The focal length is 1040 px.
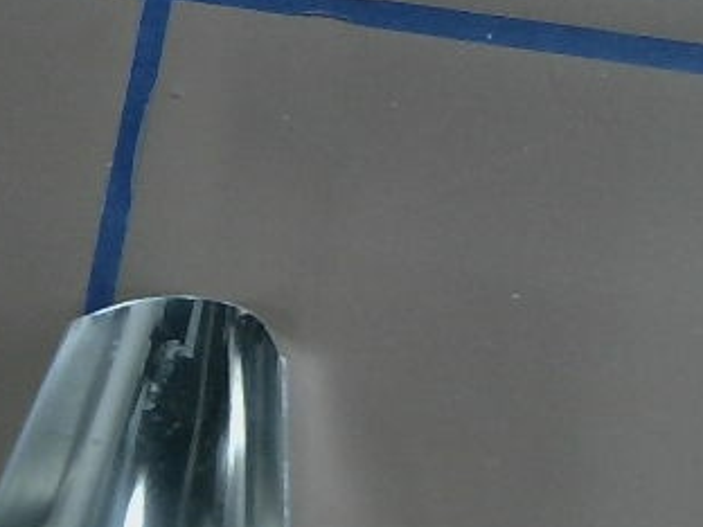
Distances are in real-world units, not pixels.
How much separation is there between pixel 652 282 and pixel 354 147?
0.351ft

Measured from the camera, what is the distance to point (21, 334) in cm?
36.3

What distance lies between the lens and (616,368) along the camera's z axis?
332mm

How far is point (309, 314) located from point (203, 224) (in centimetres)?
4.7

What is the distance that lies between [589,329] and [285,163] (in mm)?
114

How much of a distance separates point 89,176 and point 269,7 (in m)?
0.084

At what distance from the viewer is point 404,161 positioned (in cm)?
34.4

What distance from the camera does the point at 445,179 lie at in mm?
341

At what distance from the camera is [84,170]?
0.361 m

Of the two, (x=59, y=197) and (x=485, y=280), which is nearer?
(x=485, y=280)

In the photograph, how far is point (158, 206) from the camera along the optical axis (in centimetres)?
35.6

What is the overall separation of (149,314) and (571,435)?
140 millimetres

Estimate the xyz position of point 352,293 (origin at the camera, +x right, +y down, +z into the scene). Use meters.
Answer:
(0.001, 0.010, 0.345)

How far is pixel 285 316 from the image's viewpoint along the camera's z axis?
349 millimetres

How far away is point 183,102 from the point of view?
356 millimetres

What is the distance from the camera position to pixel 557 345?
335 millimetres

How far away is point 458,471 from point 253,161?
0.402 feet

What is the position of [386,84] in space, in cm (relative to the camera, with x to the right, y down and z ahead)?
(1.2, -6.0, 34.5)

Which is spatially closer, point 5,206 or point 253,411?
point 253,411

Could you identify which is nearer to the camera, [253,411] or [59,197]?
[253,411]

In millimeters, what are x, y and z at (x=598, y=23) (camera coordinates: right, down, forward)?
(81, -79, 335)
